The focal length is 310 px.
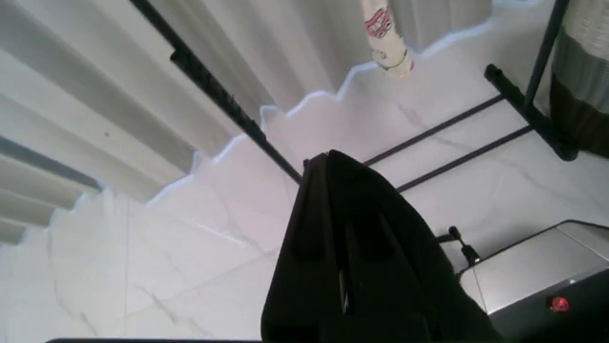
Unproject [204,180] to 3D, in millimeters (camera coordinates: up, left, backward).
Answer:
(-40, 434, -1333)

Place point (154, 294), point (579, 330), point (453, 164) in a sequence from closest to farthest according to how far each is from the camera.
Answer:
point (579, 330)
point (453, 164)
point (154, 294)

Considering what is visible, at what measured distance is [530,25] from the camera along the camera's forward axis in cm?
109.1

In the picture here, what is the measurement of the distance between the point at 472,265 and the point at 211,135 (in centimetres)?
108.7

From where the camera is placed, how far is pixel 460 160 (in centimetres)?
99.1

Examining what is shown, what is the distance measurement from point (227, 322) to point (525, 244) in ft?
2.91

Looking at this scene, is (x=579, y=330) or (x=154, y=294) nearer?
(x=579, y=330)

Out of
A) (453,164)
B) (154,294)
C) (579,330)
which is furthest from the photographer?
(154,294)

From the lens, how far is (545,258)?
0.60 meters

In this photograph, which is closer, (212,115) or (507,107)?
(507,107)

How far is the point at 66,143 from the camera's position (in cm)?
115.5

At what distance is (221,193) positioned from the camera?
127.6 centimetres

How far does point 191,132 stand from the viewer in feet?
4.26

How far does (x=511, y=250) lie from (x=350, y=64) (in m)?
0.91

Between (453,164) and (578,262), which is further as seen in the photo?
(453,164)

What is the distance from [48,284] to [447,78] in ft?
6.36

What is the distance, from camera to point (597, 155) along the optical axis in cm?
85.4

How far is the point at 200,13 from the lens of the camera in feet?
3.14

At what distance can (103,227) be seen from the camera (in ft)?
4.70

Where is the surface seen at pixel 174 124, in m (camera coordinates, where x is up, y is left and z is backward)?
(0.190, 0.524, -1.240)

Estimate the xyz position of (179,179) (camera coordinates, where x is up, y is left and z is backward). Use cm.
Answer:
(-3.8, 56.6, -139.0)

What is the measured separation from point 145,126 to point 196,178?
11.67 inches

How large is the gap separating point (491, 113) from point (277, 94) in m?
0.79
